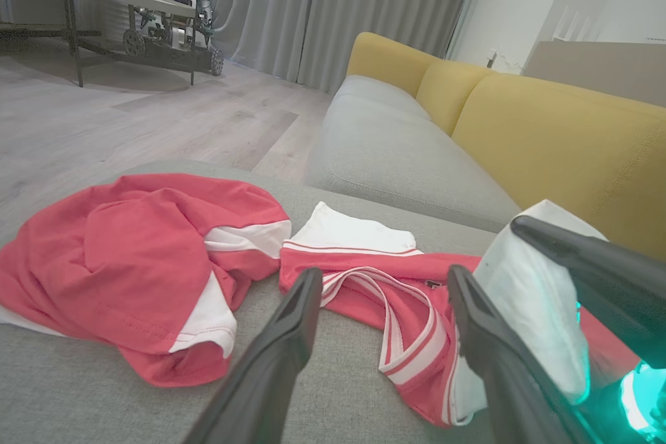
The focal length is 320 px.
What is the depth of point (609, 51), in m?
1.125
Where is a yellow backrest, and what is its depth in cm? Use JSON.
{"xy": [592, 150], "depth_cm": 70.7}
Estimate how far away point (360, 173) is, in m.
0.676
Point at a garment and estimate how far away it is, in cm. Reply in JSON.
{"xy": [124, 270], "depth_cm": 19.0}
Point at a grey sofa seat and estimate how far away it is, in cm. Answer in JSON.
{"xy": [63, 410], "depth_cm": 16.3}
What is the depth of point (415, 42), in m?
3.097
